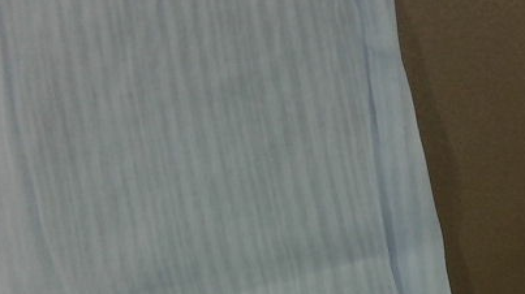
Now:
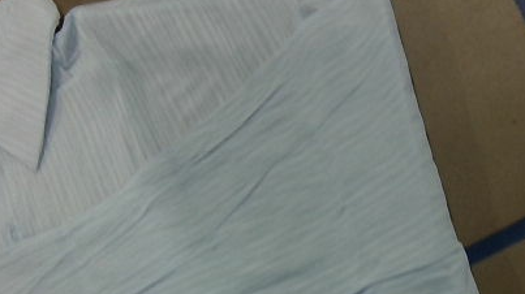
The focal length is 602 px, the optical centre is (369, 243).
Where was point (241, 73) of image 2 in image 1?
out of view
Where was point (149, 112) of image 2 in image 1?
out of view
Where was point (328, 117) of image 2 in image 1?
out of view
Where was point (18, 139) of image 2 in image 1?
out of view
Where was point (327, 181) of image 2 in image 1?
out of view
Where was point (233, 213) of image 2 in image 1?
out of view
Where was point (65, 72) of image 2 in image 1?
out of view
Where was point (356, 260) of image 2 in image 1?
out of view
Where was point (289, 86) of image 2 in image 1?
out of view
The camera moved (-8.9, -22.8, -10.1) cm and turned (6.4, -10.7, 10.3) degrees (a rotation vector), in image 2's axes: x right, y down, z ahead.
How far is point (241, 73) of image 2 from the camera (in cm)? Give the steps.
Match in image 1: out of view, so can't triangulate
Depth ≈ 36.0 cm
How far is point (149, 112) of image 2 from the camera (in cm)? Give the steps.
Match in image 1: out of view, so can't triangulate
Depth ≈ 37.6 cm
